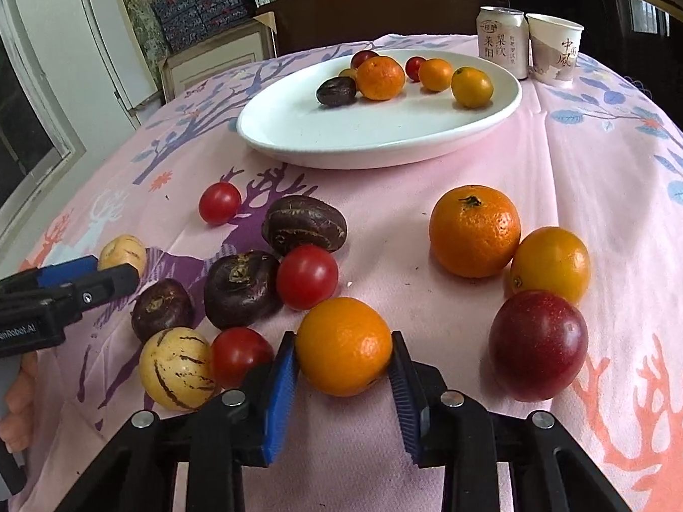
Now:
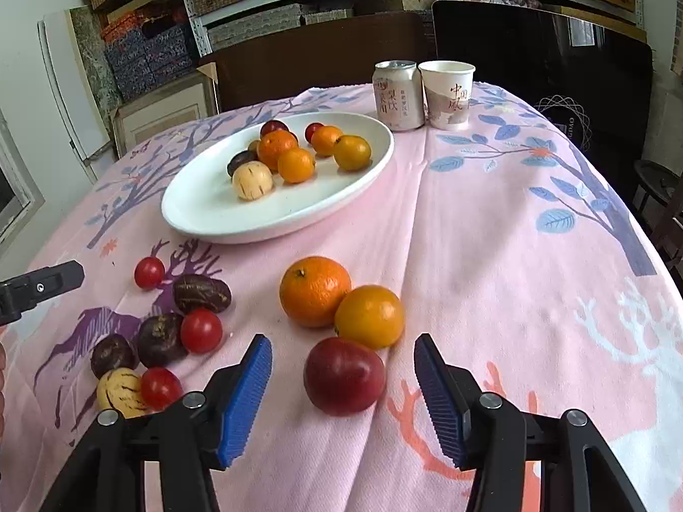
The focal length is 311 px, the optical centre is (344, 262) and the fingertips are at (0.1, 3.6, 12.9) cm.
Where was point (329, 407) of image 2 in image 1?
[530, 385]
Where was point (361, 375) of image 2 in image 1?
[572, 342]
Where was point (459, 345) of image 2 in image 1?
[630, 311]
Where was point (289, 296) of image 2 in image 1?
[453, 232]
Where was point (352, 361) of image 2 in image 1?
[563, 323]
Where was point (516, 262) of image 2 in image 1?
[661, 227]
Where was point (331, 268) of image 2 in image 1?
[504, 201]
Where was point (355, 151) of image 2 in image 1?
[478, 85]
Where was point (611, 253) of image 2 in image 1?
out of view
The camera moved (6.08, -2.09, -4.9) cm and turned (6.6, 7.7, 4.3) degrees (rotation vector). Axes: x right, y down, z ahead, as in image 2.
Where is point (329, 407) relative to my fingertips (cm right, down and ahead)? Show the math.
Same point in image 1: (530, 385)
Lens distortion: too large to triangulate
Estimated depth ≈ 13.5 cm
Right of the camera ≈ -0.7 cm
Down from the camera ≈ 6.8 cm
From the fingertips = (right, down, depth) − fingertips = (-0.7, 6.8, 13.5) − (0.1, 3.6, 12.9) = (-0.8, 3.2, 0.6) cm
Between the fingers? no
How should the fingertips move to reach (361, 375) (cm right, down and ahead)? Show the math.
Same point in image 1: (572, 342)
Lens distortion: too large to triangulate
Estimated depth ≈ 13.4 cm
Right of the camera ≈ 0.8 cm
Down from the camera ≈ 5.1 cm
From the fingertips = (right, down, depth) − fingertips = (0.8, 5.1, 13.4) − (0.1, 3.6, 12.9) = (0.7, 1.5, 0.5) cm
Between the fingers? maybe
